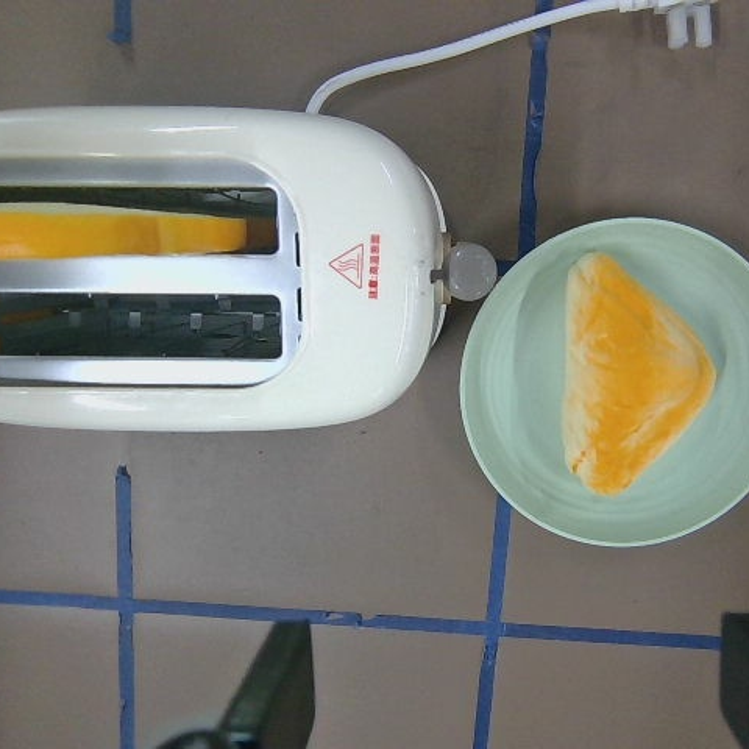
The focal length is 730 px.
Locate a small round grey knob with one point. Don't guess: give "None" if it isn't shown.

(470, 273)

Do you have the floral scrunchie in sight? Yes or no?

no

